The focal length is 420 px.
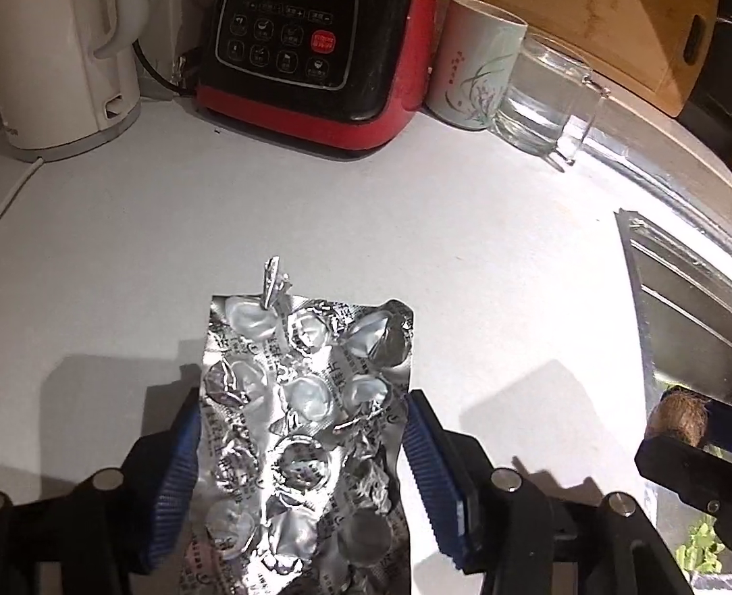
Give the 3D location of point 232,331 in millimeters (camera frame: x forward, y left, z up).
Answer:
(112, 37, -10)

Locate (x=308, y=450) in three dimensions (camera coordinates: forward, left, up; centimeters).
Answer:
(10.0, 1.4, -3.9)

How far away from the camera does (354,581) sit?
84 millimetres

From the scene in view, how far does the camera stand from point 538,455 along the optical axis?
216 mm

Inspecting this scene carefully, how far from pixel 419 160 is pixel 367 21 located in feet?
0.463

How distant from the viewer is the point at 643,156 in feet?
1.493

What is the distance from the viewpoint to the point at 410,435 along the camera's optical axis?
0.107 meters

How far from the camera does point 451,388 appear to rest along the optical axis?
23.2cm

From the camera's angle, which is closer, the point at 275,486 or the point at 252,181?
the point at 275,486

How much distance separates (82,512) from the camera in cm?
5.5

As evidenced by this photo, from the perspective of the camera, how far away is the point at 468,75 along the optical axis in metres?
0.377

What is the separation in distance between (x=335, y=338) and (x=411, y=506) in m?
0.116

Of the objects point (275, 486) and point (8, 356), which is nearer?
point (275, 486)

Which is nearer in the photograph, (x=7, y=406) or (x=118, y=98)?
(x=7, y=406)

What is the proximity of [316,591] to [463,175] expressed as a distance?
35.6 centimetres

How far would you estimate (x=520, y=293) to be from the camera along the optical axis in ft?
0.956

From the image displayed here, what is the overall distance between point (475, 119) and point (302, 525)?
433 millimetres

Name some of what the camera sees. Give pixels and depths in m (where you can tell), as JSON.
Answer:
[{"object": "white counter", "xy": [110, 241], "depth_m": 0.242}, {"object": "glass jug", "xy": [542, 92]}, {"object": "flowered mug", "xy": [478, 59], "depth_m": 0.360}, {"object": "red-and-black blender", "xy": [312, 32], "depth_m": 0.269}, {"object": "white kettle", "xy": [56, 18], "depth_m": 0.194}]
